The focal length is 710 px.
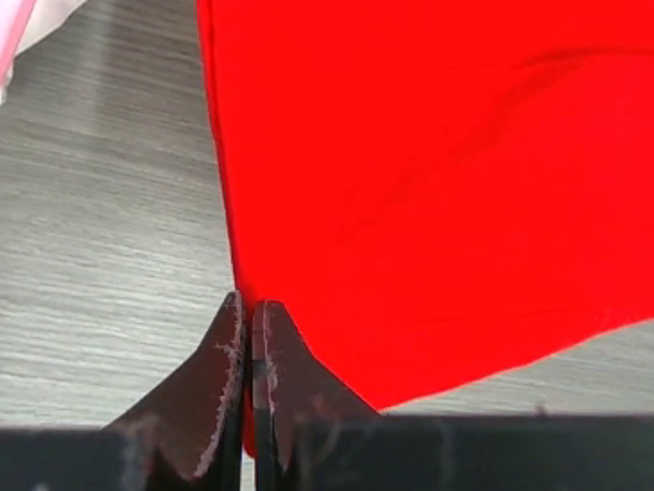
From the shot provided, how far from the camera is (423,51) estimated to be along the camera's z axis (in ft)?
0.98

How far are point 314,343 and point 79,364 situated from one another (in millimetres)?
101

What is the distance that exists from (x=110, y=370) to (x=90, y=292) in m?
0.04

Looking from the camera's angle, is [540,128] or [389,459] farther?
[540,128]

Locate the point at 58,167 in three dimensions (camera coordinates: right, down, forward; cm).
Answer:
(-10.6, -3.1, 26.9)

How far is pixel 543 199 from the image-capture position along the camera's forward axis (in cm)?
34.1

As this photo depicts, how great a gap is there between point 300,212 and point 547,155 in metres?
0.12

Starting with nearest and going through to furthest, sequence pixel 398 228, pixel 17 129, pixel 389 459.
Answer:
pixel 389 459
pixel 17 129
pixel 398 228

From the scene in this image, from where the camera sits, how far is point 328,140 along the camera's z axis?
0.959 feet

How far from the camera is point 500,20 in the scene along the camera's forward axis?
1.008 ft

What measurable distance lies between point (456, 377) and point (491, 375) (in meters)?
0.02

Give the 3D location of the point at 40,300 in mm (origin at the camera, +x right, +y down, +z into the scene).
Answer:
(-115, 22, 276)

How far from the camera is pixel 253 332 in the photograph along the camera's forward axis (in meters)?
0.12

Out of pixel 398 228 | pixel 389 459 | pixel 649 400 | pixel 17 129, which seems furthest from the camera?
pixel 649 400

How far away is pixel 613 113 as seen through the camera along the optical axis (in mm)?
341

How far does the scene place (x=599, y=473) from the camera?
34mm

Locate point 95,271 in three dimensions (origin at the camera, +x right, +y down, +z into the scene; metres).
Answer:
(-0.095, 0.011, 0.282)

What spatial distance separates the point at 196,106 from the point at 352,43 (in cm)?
6.9

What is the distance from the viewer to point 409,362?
340 mm

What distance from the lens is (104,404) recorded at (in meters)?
0.29

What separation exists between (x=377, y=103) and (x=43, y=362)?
0.17 meters
